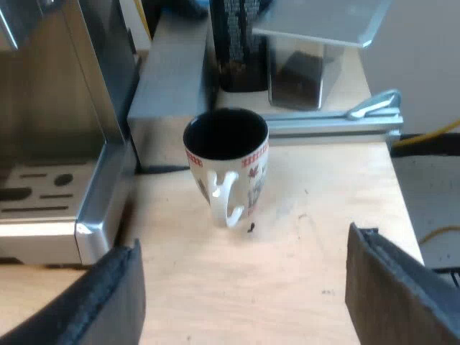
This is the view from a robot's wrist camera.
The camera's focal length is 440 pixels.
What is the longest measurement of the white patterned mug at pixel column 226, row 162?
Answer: About 4.7 in, I think.
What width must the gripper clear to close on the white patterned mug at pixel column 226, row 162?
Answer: It measures about 2.9 in.
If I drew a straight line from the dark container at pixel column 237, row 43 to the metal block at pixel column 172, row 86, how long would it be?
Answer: Somewhere around 4.8 in.
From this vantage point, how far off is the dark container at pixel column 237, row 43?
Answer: I'd estimate 23.2 in.
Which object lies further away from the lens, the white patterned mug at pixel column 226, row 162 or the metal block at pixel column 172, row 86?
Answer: the metal block
